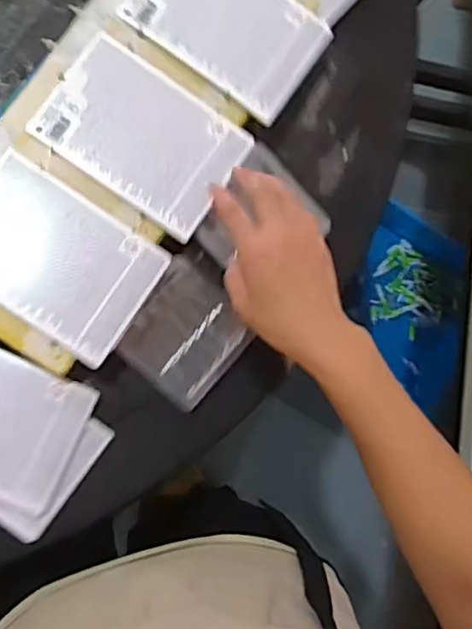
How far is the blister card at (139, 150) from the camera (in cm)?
55.7
